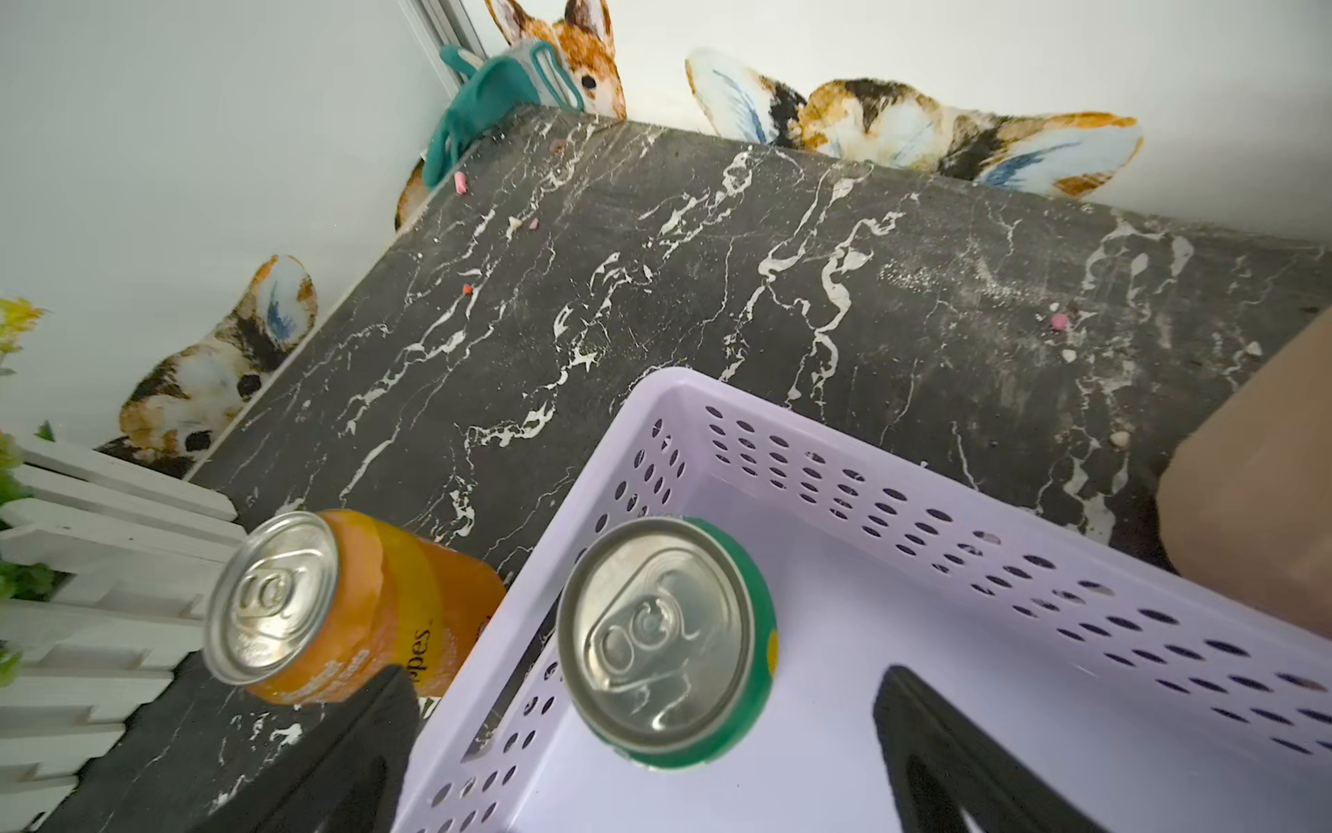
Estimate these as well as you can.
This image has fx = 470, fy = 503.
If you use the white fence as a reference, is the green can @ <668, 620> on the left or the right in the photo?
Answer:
right
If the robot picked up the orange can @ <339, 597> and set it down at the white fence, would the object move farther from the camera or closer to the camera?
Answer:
farther
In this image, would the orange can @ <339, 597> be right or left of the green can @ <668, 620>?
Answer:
left
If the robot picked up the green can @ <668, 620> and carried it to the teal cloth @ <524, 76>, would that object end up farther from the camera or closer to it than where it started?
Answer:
farther
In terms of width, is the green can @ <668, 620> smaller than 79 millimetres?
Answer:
Yes.
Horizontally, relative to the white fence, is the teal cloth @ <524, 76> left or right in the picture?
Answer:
right
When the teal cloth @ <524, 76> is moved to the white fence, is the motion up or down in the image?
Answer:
down
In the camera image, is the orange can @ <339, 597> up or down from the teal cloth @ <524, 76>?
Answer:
down
